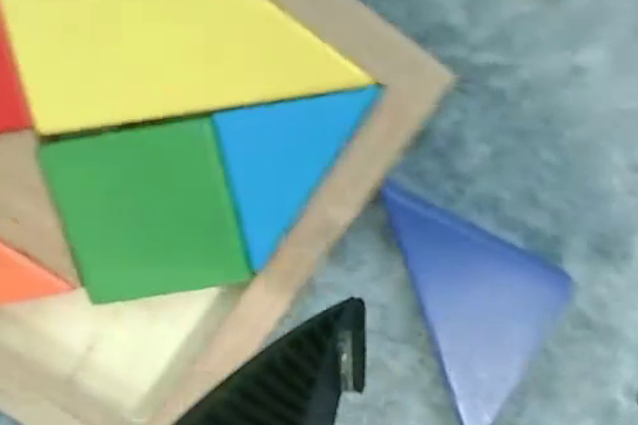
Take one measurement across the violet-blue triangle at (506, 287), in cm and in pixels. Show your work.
Real span ~ 3.2 cm
Endpoints: (425, 316), (560, 269)
Span in the image = sqrt((560 - 425)**2 + (316 - 269)**2) = 143 px
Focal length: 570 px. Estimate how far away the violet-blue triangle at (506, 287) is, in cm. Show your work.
Depth = focal length * real span / span in the image = 570 * 3.2 / 143 = 12.8 cm
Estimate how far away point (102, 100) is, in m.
0.115
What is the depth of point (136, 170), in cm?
11.7
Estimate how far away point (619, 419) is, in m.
0.142
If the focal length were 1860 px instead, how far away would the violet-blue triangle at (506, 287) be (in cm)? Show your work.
Depth = focal length * real span / span in the image = 1860 * 3.2 / 143 = 41.6 cm
